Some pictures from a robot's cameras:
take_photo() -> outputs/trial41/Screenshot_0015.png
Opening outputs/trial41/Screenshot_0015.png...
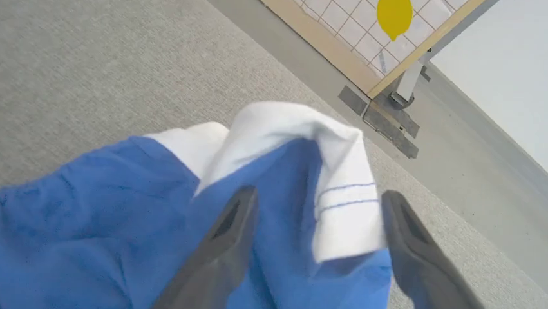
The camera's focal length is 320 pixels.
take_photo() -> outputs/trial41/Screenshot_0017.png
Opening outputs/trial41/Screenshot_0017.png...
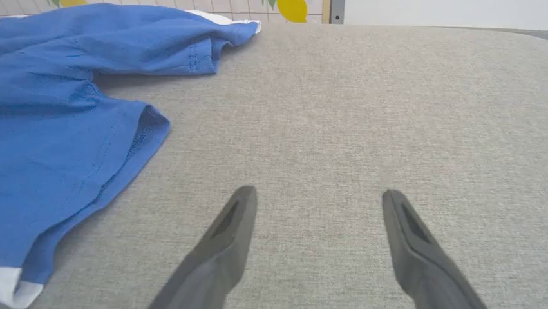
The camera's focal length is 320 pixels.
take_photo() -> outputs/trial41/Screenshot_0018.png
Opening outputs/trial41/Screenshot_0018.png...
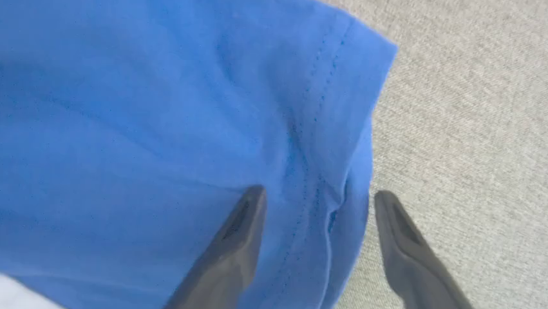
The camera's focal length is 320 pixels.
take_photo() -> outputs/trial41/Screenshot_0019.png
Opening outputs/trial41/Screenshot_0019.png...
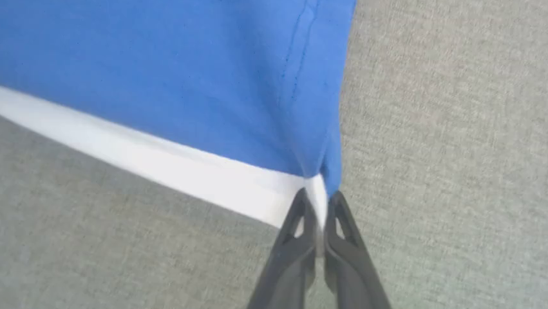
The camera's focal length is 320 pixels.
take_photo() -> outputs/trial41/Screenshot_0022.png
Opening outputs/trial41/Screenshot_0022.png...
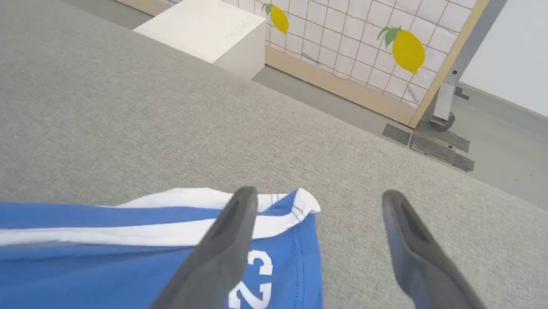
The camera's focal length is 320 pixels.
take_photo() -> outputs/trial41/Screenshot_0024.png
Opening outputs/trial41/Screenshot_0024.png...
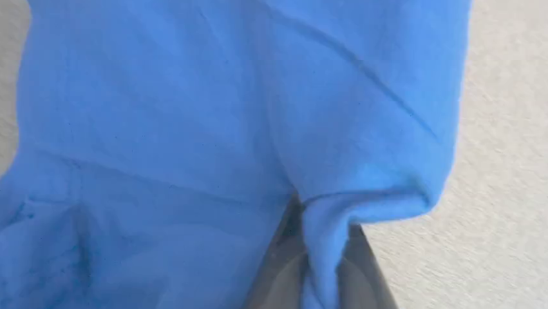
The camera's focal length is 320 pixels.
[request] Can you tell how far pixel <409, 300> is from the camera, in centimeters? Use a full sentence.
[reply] Pixel <409, 300> has a depth from the camera of 18.9 centimeters.
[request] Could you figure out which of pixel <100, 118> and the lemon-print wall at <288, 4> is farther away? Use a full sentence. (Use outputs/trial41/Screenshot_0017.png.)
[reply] Given pixel <100, 118> and the lemon-print wall at <288, 4>, the farther one from the lens is the lemon-print wall at <288, 4>.
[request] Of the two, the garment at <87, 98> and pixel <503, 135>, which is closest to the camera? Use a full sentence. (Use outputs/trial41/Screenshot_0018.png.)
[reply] Weighing the garment at <87, 98> against pixel <503, 135> for camera distance, the nearer is the garment at <87, 98>.
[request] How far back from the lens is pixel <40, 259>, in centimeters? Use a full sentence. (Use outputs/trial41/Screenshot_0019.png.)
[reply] Pixel <40, 259> appears at a camera distance of 14.4 centimeters.
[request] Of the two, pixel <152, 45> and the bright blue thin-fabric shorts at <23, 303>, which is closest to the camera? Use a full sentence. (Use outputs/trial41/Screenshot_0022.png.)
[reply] For pixel <152, 45> versus the bright blue thin-fabric shorts at <23, 303>, closer to the camera is the bright blue thin-fabric shorts at <23, 303>.
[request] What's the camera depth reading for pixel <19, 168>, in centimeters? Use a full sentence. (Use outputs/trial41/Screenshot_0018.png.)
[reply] From the lens, pixel <19, 168> is about 10.2 centimeters away.
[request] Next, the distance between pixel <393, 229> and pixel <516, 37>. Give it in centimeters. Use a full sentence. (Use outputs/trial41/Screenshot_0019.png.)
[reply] Between pixel <393, 229> and pixel <516, 37>, the distance is 12.2 centimeters.
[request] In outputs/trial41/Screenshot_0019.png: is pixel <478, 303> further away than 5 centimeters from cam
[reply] yes
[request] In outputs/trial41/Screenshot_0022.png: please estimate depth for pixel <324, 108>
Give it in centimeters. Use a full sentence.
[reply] Looking through the camera, pixel <324, 108> is about 87.3 centimeters away.
